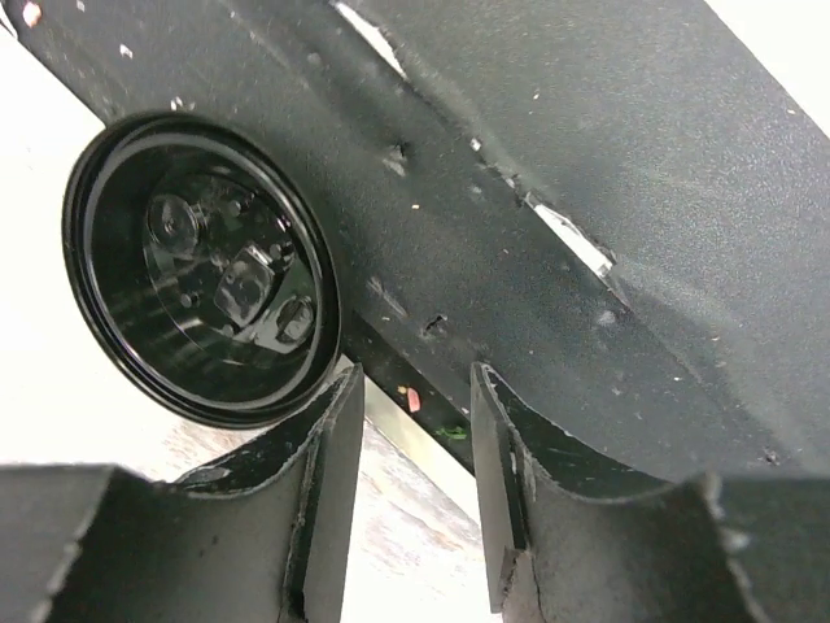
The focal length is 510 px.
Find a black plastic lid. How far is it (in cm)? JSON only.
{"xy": [201, 266], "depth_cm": 15.8}
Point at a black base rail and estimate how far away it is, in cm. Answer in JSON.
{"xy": [623, 260], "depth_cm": 12.6}
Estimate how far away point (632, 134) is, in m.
0.115
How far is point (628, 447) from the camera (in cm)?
14.5
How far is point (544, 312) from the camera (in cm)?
13.7
